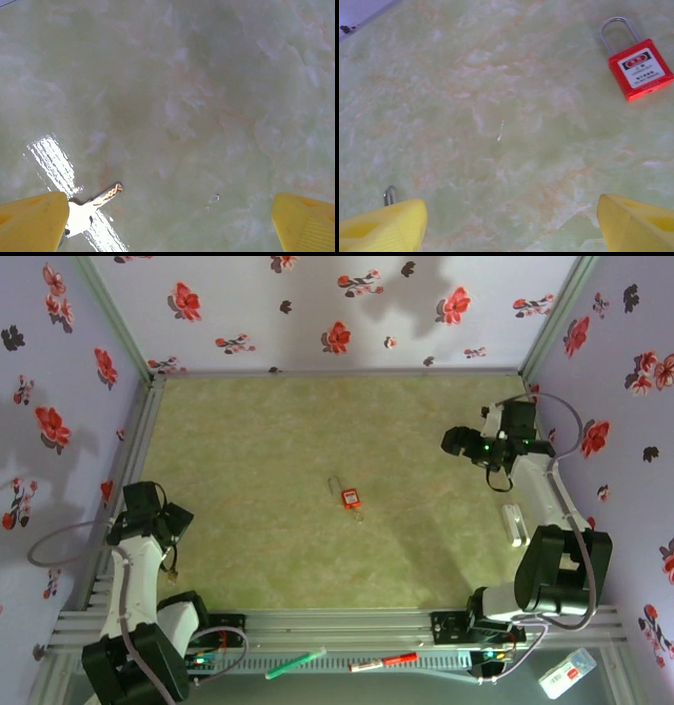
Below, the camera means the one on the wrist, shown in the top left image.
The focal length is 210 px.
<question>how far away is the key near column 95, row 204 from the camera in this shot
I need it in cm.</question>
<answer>About 14.7 cm</answer>
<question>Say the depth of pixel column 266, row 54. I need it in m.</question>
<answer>About 0.162 m</answer>
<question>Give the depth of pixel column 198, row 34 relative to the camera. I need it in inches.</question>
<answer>About 5.9 in</answer>
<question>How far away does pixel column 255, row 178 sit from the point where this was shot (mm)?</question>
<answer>About 169 mm</answer>
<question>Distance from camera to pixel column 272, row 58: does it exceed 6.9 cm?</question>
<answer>Yes</answer>
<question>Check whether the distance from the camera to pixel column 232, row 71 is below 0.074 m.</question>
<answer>No</answer>
